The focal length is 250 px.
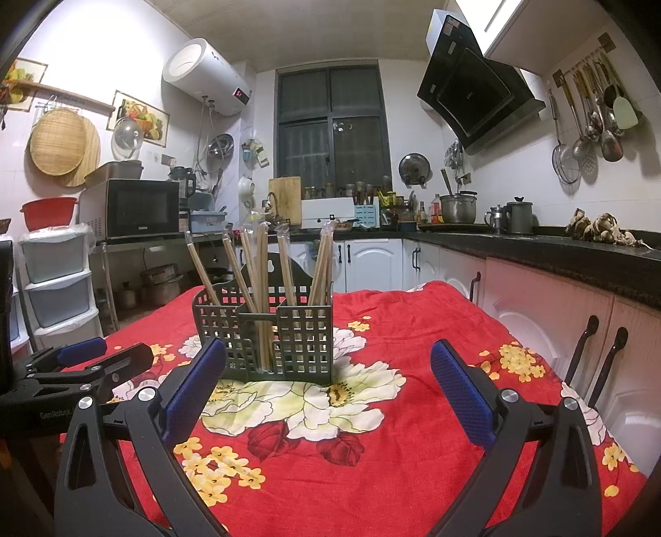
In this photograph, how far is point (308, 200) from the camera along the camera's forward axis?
92.09 inches

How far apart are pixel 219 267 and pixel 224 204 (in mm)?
627

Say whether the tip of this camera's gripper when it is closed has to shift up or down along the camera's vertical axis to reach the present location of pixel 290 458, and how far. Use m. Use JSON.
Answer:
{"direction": "down", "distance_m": 0.125}

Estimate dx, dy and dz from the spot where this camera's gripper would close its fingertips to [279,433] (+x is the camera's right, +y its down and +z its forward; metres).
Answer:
(-0.049, 0.120, 0.076)

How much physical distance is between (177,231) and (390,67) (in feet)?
8.560

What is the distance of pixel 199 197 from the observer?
5.375 ft

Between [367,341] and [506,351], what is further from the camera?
[367,341]

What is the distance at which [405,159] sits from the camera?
209.5 centimetres

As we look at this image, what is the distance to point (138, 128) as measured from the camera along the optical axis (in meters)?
1.040

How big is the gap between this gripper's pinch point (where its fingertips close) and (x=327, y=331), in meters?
0.157

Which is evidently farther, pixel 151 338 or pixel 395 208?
pixel 395 208

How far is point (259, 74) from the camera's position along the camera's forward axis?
2.178m

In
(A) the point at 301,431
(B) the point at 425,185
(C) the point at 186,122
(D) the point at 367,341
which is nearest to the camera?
(A) the point at 301,431

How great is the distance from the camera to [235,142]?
79.16 inches

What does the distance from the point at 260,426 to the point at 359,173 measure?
2408 mm

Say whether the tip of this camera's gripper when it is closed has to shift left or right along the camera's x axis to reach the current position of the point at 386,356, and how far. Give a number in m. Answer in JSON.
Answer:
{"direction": "right", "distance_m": 0.082}

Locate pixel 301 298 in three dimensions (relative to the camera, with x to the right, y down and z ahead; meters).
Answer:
(-0.038, 0.038, 0.354)

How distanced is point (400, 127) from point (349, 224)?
1114 mm

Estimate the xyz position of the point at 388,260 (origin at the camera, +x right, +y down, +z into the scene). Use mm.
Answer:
(425, -76, 1753)

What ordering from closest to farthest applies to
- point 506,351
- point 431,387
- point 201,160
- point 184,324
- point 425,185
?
point 431,387, point 506,351, point 184,324, point 201,160, point 425,185

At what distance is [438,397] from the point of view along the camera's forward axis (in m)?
0.241

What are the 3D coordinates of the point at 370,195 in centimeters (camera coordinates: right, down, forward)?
(38.6, -69.7, 225.4)

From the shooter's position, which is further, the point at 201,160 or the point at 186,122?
the point at 201,160

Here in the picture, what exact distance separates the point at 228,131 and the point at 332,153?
3.438ft

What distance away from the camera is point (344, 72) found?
218.0 cm

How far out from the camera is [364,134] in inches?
89.31

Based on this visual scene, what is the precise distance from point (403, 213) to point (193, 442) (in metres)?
2.137
